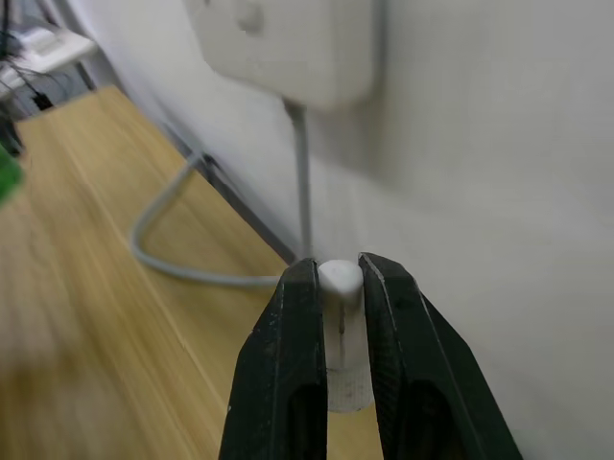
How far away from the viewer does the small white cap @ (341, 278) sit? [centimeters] The small white cap @ (341, 278) sits about 9.2 centimeters away.
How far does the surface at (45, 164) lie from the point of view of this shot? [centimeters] Looks like 45.3 centimeters.
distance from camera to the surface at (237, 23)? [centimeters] That's 13.8 centimeters.
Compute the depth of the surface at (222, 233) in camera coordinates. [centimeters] Maybe 34.4 centimeters.
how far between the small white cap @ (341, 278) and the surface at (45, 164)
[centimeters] Just about 49.5 centimeters.
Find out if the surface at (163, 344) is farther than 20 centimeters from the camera yes
